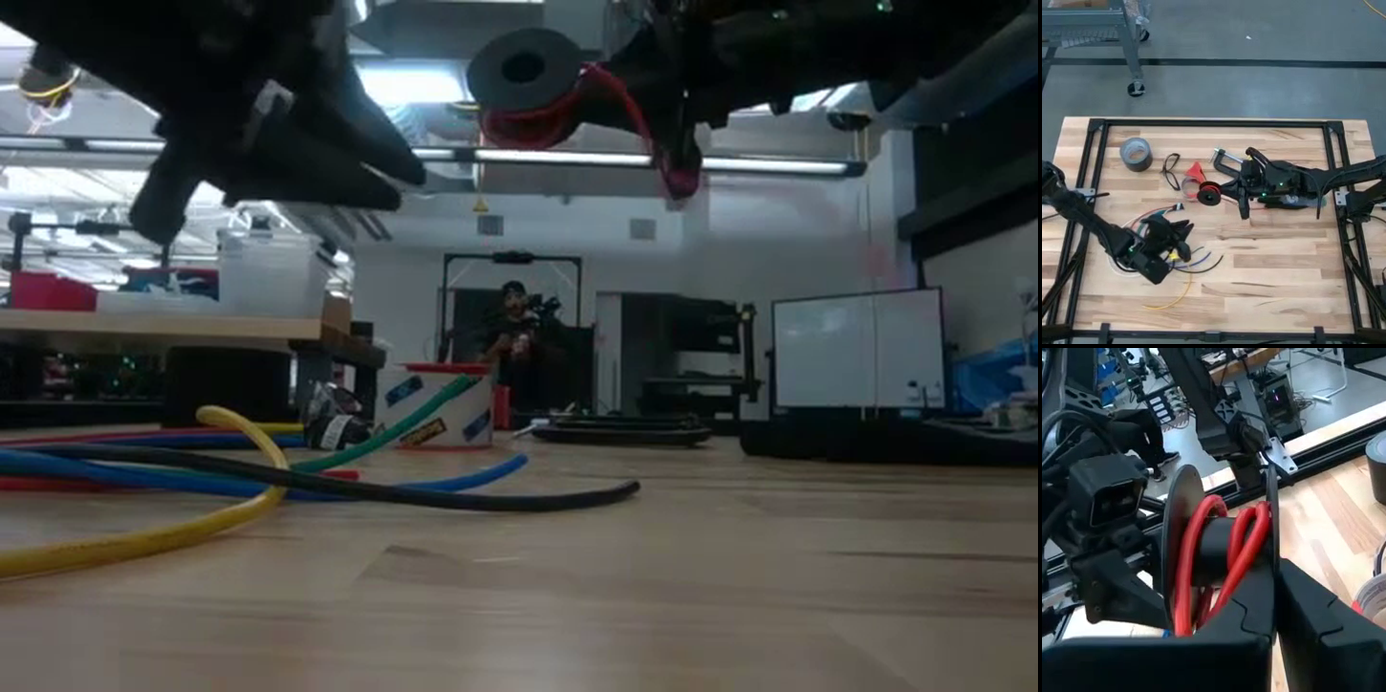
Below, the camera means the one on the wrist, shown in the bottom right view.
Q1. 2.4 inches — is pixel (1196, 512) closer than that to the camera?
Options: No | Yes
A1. No

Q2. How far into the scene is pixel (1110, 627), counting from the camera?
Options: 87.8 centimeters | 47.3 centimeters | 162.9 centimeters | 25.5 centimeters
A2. 47.3 centimeters

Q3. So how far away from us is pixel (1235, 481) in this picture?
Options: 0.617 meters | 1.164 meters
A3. 0.617 meters

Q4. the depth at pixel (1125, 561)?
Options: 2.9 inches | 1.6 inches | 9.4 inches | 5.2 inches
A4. 9.4 inches

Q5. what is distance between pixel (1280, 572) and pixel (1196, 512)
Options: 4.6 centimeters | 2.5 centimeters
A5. 4.6 centimeters

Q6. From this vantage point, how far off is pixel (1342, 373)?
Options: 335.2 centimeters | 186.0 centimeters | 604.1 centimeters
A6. 335.2 centimeters

